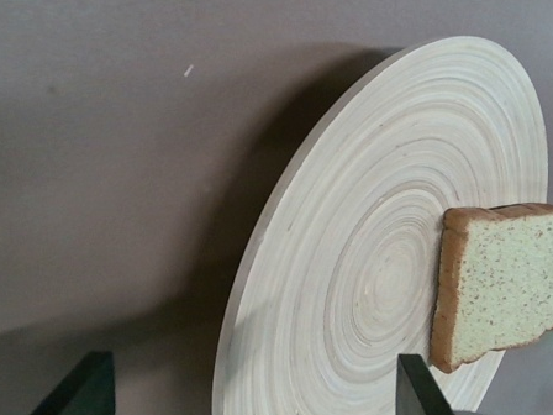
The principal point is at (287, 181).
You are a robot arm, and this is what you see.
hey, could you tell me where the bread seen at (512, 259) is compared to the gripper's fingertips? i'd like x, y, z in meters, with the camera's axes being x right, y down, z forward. (0.168, -0.007, 0.170)
